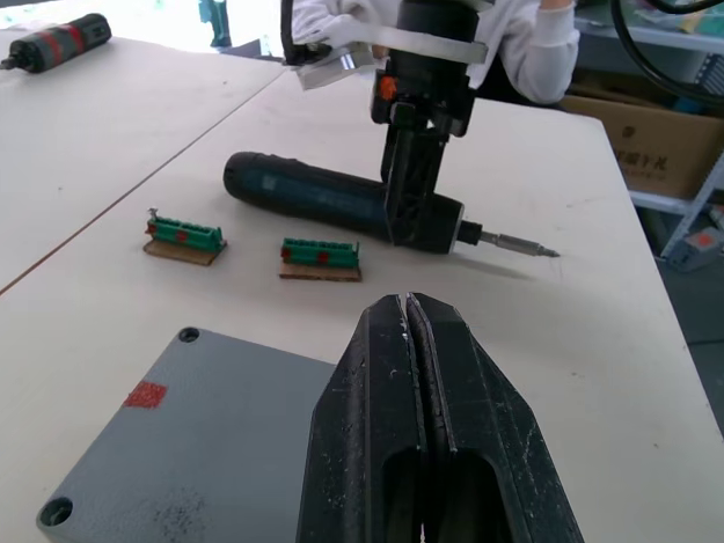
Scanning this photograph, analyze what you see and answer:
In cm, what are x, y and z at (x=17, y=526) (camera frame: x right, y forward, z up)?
(-12.9, 16.9, -9.6)

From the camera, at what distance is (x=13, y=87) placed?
47.5cm

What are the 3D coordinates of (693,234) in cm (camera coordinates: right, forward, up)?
(103.0, 141.0, 11.6)

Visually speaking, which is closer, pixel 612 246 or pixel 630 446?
pixel 630 446

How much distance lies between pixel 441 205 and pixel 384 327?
22.9 cm

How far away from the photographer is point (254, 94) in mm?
513

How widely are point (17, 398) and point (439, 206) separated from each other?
247 millimetres

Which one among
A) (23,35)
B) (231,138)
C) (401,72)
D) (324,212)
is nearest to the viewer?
(401,72)

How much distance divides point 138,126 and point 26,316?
0.246 m

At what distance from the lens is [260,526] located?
0.403 ft

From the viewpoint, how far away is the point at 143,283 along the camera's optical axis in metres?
0.272

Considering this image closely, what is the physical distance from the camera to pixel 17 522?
170 mm

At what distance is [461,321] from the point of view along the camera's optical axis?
0.077 metres

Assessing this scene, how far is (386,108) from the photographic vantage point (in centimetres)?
27.1

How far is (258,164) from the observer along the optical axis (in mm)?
322

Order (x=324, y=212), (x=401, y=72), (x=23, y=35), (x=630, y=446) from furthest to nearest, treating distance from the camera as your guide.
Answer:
1. (x=23, y=35)
2. (x=324, y=212)
3. (x=401, y=72)
4. (x=630, y=446)

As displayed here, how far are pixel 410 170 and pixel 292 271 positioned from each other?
0.095 m

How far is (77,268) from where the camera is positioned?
27.6 cm

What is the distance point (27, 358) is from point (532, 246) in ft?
0.977

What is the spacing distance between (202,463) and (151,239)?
0.680ft

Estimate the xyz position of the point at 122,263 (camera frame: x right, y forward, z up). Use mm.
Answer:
(-150, 283, 5)

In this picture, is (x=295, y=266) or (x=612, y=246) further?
(x=612, y=246)

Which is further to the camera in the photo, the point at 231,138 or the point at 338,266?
the point at 231,138
